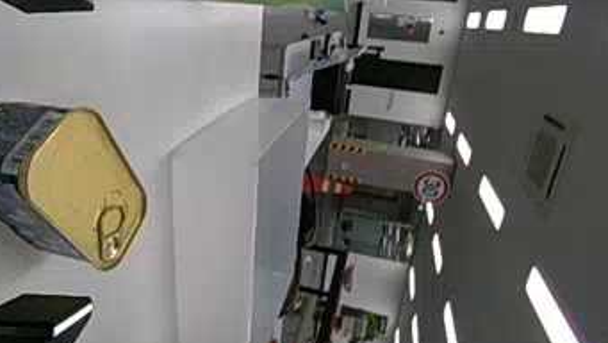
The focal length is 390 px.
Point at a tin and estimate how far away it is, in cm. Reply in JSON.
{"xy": [45, 170], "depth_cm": 17.2}
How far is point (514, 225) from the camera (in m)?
4.323
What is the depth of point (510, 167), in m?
4.711
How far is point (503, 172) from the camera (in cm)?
488.1
